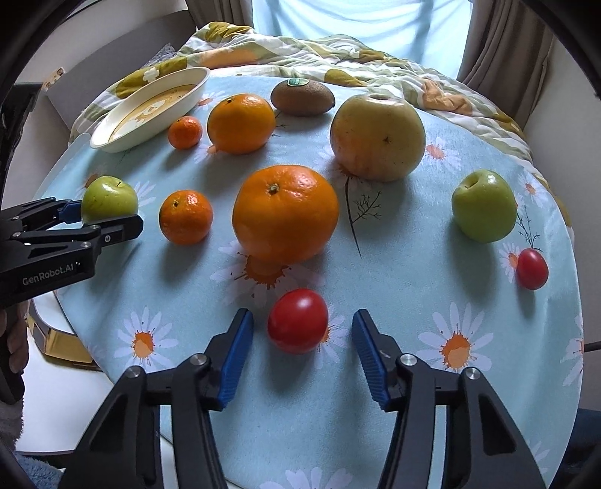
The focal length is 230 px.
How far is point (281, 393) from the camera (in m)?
0.11
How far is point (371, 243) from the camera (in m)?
0.14
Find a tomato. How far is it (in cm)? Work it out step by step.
Position in the image: (298, 321)
Endpoints: (296, 289), (298, 354)
Span in the image = √((298 − 296)² + (354 − 289)²) = 65 px
Actual span ≈ 3.1 cm
Distance = focal length × actual span / span in the image = 230 × 3.1 / 65 = 11.0 cm
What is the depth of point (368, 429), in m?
0.10
